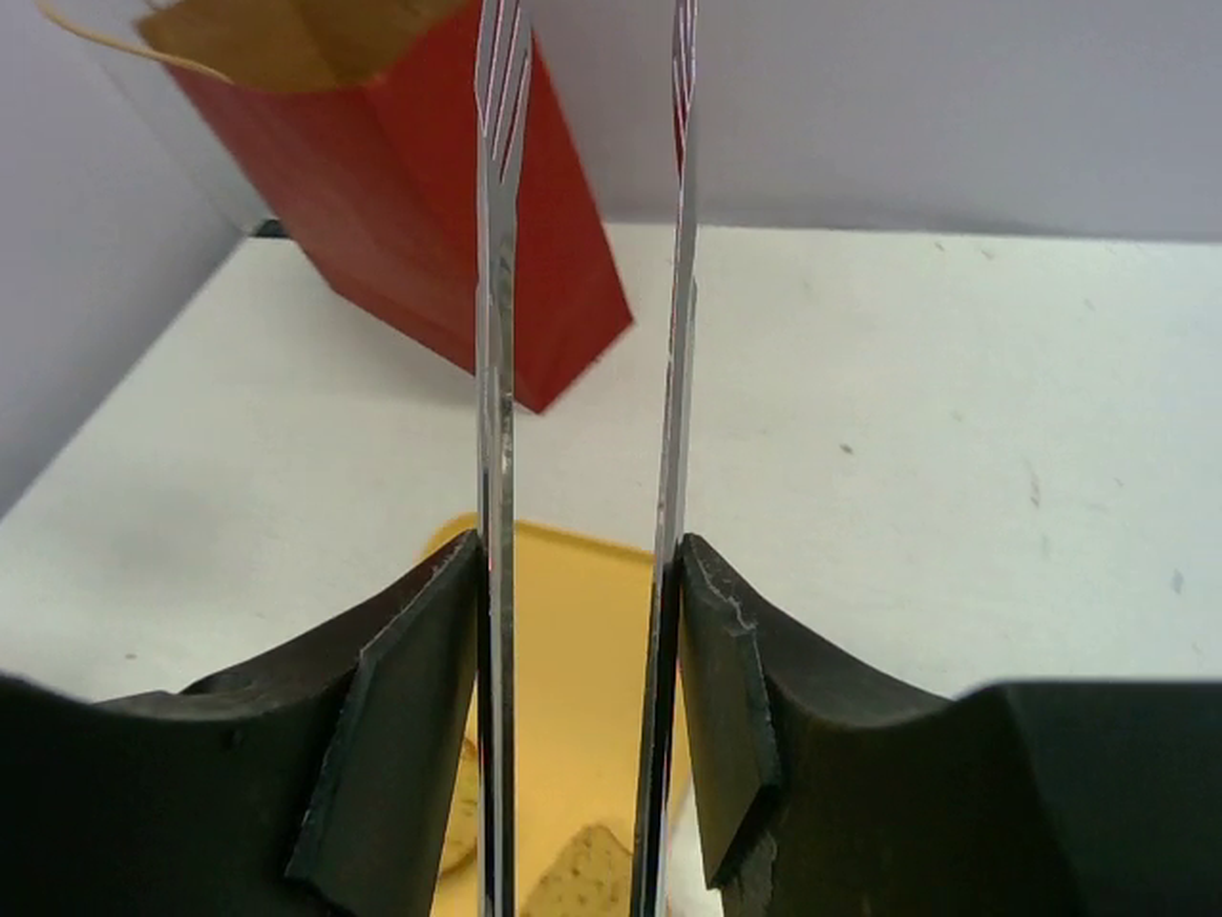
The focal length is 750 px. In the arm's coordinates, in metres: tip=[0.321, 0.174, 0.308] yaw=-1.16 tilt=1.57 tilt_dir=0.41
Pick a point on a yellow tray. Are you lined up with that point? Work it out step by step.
Yellow tray: at (583, 587)
Going straight down, the gripper lands at: (751, 860)
Gap right in the image ≈ -0.088 m
Gap up in the image ≈ 0.161 m
Image right, in the arm's axes = (cos(yaw), sin(yaw)) = (cos(-1.16), sin(-1.16)) = (0.399, -0.917)
Image up, in the arm's axes = (-sin(yaw), cos(yaw)) = (0.917, 0.399)
Move = gap right × image right + gap up × image up = -0.088 × (0.399, -0.917) + 0.161 × (0.917, 0.399) = (0.113, 0.145) m
New position = tip + move = (0.321, 0.174) + (0.113, 0.145) = (0.434, 0.319) m
Distance to move = √(0.113² + 0.145²) = 0.184 m
Lined up (within 0.02 m)? 0.184 ≥ 0.02, so no
